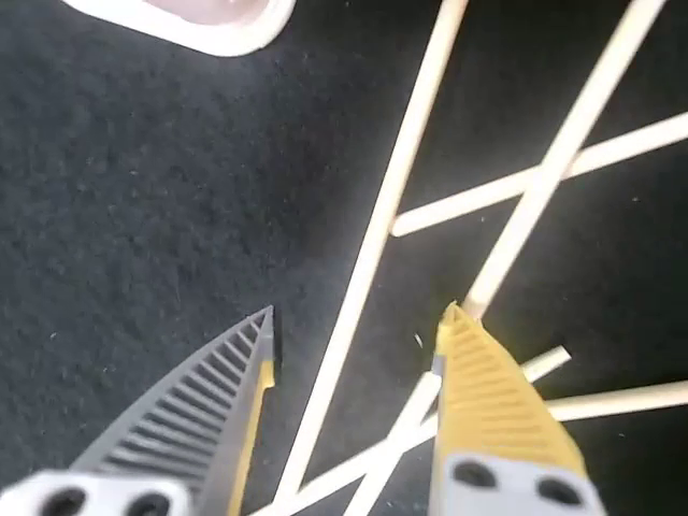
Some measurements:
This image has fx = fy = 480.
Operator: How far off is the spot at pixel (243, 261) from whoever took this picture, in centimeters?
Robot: 15.4
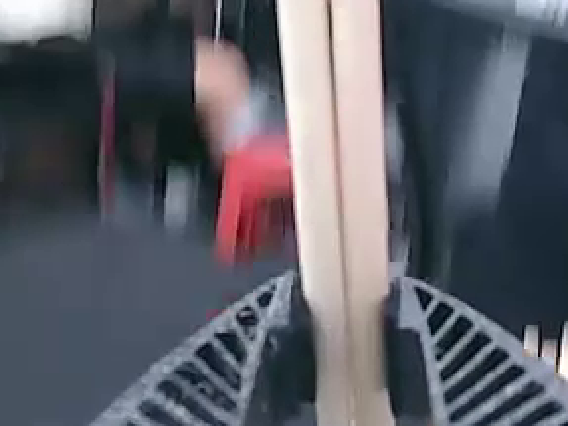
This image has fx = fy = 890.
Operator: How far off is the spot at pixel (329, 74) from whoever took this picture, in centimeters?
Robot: 12.2
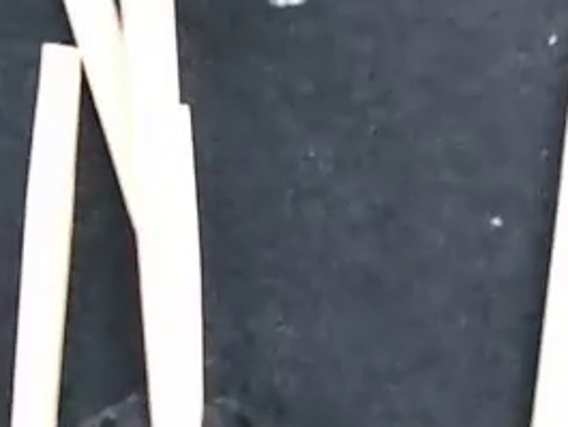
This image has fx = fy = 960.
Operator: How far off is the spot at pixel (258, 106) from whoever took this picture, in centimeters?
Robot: 12.4
